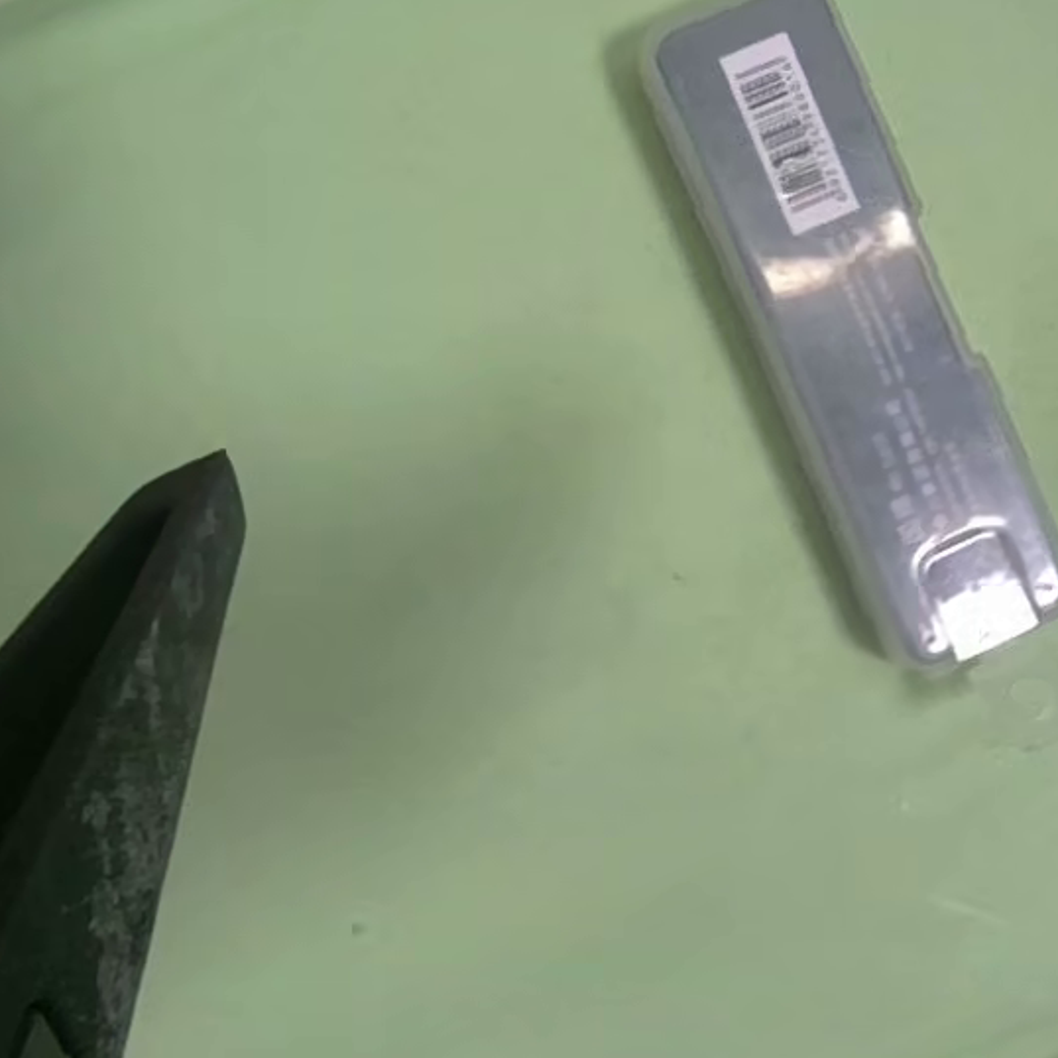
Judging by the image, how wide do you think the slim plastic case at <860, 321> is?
~0.035 m.

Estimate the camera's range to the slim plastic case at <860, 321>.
~0.225 m.

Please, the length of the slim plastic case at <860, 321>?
~0.124 m.

